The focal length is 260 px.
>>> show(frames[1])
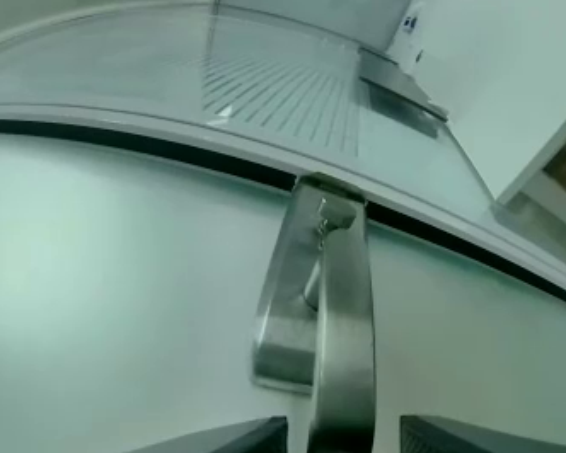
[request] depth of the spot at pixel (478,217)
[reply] 10.5 in.
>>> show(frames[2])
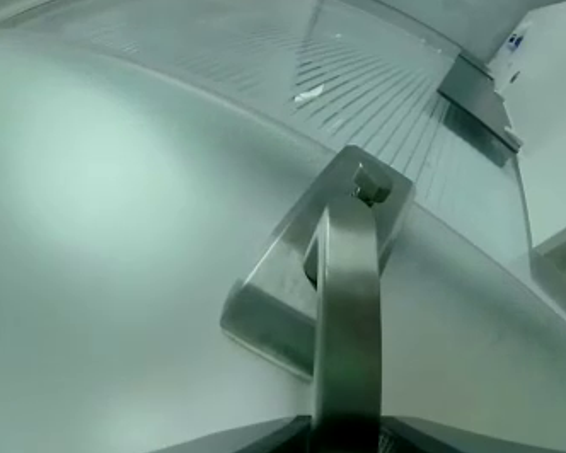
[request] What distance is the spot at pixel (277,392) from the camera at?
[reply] 6.0 in.
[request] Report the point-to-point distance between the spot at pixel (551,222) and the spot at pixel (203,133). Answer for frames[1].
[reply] 22.1 in.
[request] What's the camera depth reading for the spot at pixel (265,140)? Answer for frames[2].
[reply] 12.3 in.
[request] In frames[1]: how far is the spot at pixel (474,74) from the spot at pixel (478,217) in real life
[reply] 18.2 in.
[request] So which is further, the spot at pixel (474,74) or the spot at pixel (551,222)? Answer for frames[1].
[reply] The spot at pixel (474,74).
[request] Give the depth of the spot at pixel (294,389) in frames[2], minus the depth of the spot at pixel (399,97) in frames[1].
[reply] -14.3 in.
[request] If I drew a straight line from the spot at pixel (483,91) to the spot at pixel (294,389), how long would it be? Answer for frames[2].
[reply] 38.0 in.
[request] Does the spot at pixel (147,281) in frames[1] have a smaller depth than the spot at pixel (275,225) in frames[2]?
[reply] Yes.
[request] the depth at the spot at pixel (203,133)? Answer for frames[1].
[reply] 10.1 in.
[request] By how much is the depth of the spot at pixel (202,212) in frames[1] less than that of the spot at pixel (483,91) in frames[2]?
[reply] 17.0 in.
